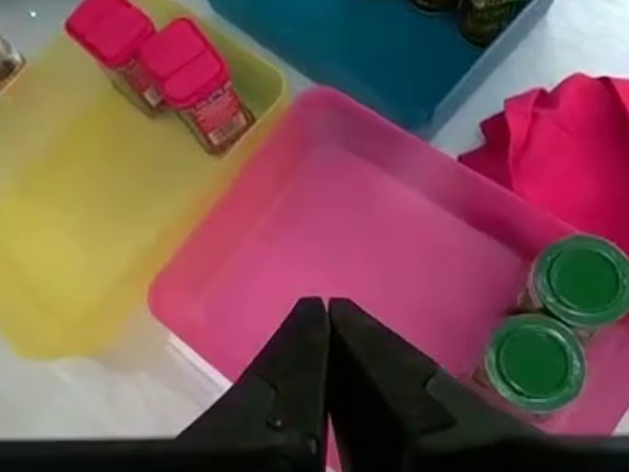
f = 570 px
point (514, 211) or point (63, 91) nearer to camera
Answer: point (514, 211)
how far away is point (100, 79) from point (63, 91)
Answer: 1.4 inches
What's the camera's distance to point (100, 79)?
Answer: 18.8 inches
Does point (9, 47) appear closer to the camera than point (575, 384) in this picture? True or false?
Answer: false
Checking: how far is point (399, 356) from my camera right now?
Answer: 3.2 inches
Along the viewing direction, how far away is point (539, 42)?
Answer: 17.3 inches
